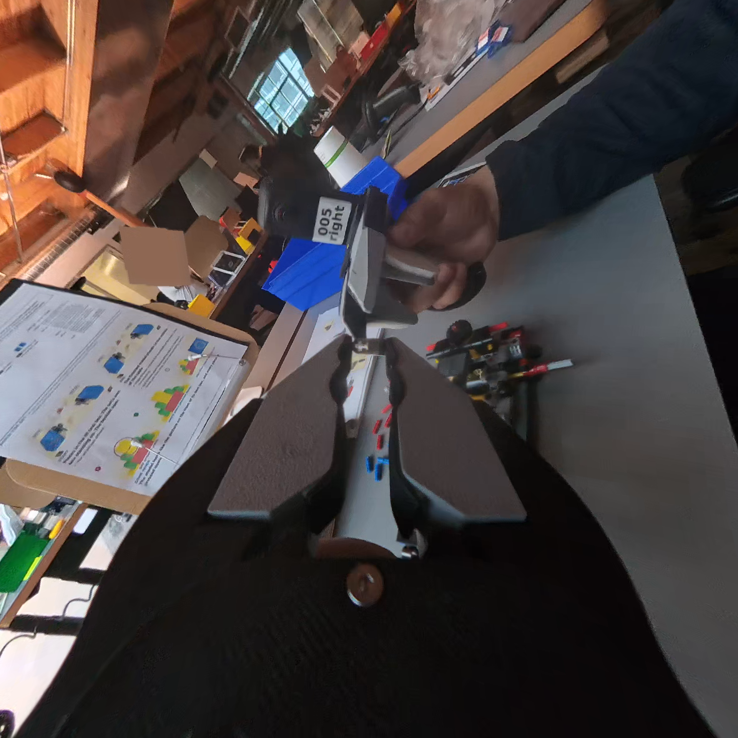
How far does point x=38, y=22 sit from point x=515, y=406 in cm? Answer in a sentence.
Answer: The actual distance between point x=515, y=406 and point x=38, y=22 is close to 640.1 cm.
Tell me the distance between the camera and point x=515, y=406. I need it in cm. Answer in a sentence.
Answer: The distance between the camera and point x=515, y=406 comes out to 22.8 cm.
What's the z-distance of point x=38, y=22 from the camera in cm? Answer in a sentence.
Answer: The estimated depth of point x=38, y=22 from the camera is 349.5 cm.
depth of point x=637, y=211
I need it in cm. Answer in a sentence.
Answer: The camera sees point x=637, y=211 at a depth of 25.5 cm.
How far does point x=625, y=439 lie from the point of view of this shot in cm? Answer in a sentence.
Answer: The camera depth at point x=625, y=439 is 18.0 cm.
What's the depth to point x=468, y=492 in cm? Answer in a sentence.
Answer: The depth of point x=468, y=492 is 6.8 cm.
